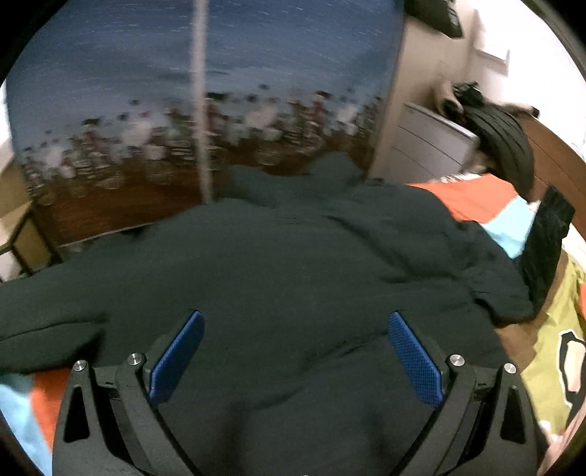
Q: Locate a blue curtain and estimate the distance from the camera (cm).
A: (220,110), 52.1cm
Q: Where in the image can you see a dark green padded jacket?
A: (293,264)
